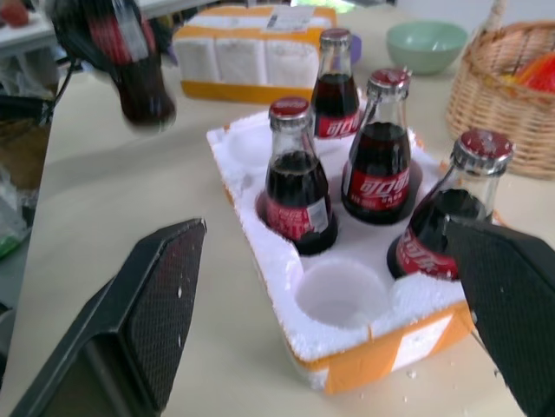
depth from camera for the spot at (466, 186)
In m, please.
0.191 meters
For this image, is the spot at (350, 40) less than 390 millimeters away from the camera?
yes
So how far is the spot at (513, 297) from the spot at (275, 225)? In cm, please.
20.5 centimeters
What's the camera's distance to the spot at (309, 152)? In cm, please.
23.7 centimeters
